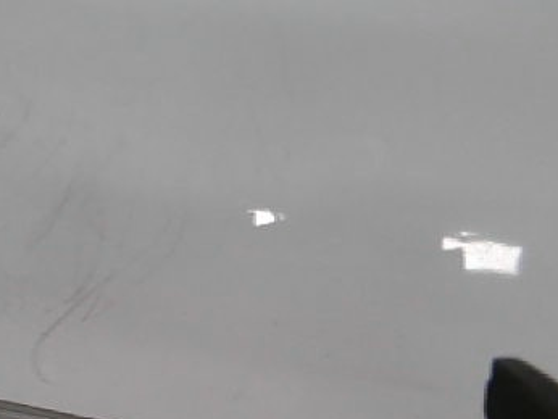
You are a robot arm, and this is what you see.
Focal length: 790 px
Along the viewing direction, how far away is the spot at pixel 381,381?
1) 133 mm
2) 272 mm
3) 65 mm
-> 2)
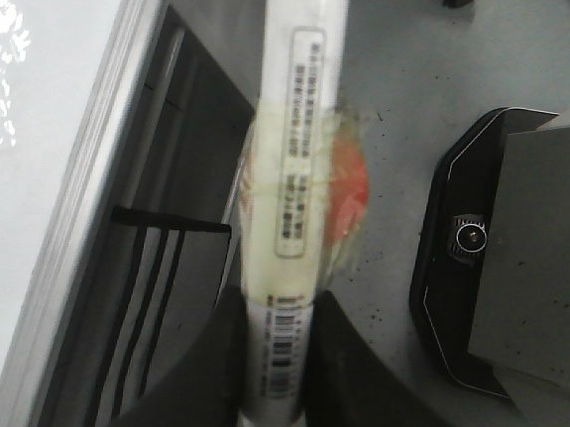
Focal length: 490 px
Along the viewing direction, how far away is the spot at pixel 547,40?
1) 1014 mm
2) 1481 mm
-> 1)
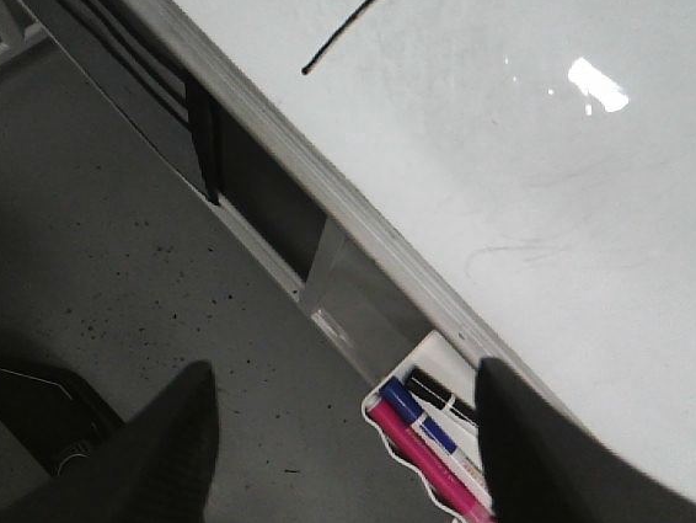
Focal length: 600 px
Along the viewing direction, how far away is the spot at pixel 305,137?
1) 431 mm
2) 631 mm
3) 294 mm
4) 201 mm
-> 3)
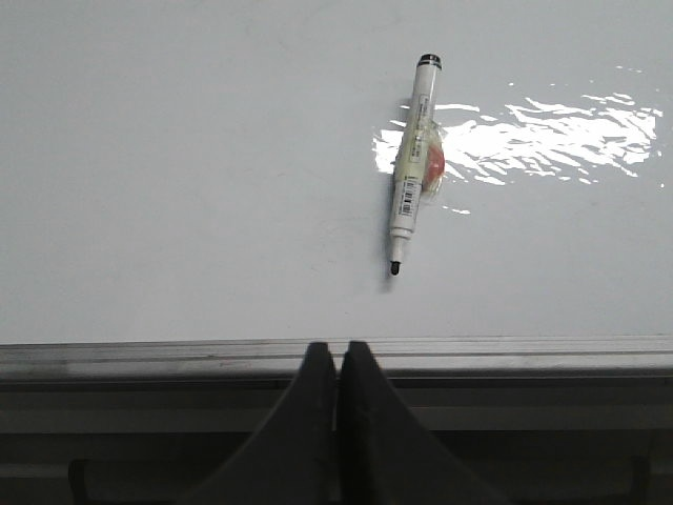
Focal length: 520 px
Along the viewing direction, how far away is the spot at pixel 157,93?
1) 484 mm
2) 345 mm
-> 2)
